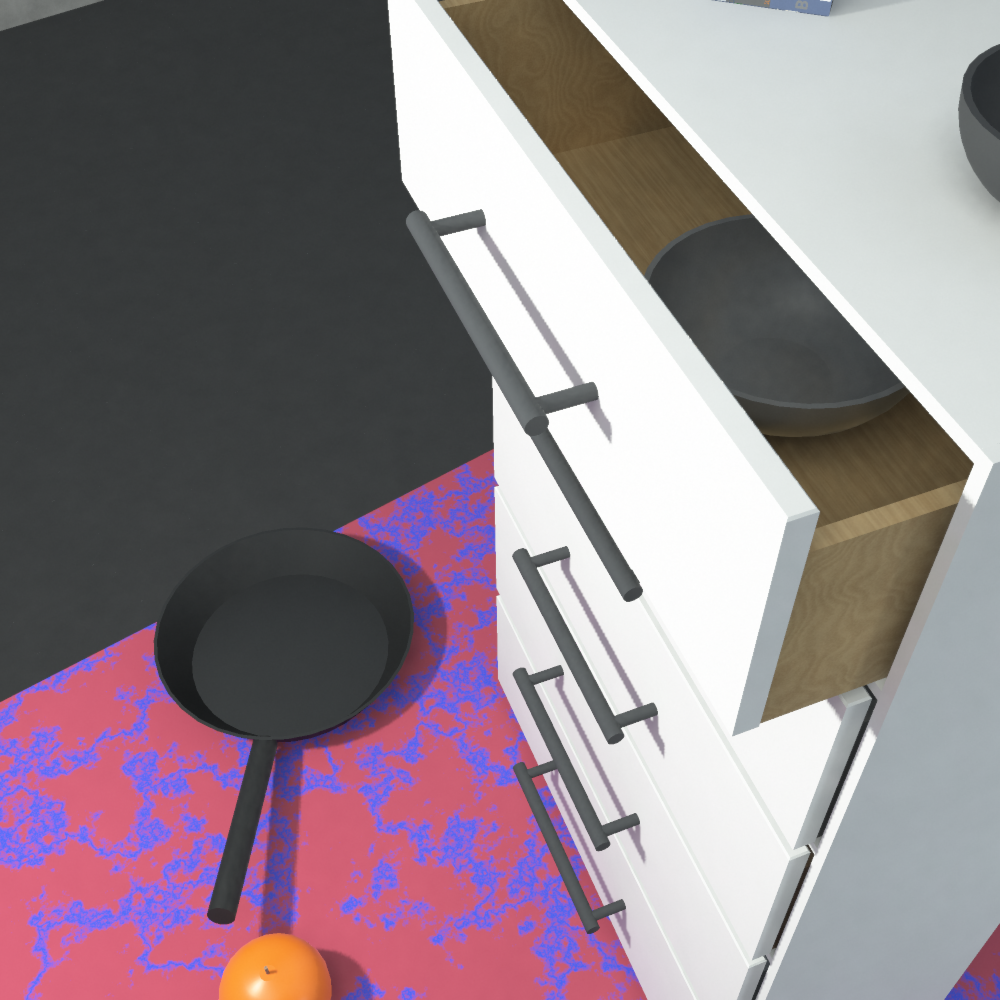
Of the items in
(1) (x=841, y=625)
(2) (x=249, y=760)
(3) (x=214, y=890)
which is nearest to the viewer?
(1) (x=841, y=625)

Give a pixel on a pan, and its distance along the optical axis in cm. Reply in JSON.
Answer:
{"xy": [279, 655], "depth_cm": 117.8}

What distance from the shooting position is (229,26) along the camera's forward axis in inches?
128.84

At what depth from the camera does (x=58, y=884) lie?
3.390 ft

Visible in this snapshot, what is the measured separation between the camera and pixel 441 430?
2.280 meters

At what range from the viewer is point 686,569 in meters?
0.471

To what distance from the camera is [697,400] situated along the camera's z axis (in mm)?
417

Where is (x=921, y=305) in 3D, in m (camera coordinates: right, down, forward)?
(0.147, -0.068, 0.433)

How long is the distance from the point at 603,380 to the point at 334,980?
666 mm

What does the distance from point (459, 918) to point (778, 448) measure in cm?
59.1

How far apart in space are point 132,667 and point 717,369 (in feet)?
2.499

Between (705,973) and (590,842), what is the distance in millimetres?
209

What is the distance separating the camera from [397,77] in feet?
2.186

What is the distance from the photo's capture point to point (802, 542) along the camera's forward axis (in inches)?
15.48

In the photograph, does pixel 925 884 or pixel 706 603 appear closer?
pixel 706 603

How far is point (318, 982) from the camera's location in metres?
0.918

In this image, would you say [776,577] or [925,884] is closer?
[776,577]

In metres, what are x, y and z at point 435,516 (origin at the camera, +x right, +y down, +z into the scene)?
(-0.067, 0.017, 1.296)
